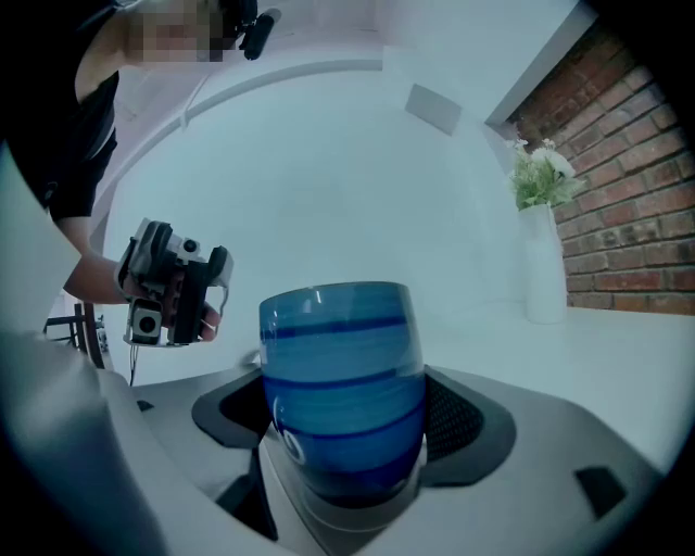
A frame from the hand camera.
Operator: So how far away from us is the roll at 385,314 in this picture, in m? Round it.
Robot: No roll in view
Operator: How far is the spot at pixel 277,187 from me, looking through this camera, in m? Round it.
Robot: 0.46
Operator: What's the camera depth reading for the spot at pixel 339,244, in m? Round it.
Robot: 0.46
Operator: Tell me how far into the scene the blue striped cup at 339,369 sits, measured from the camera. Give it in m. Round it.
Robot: 0.06
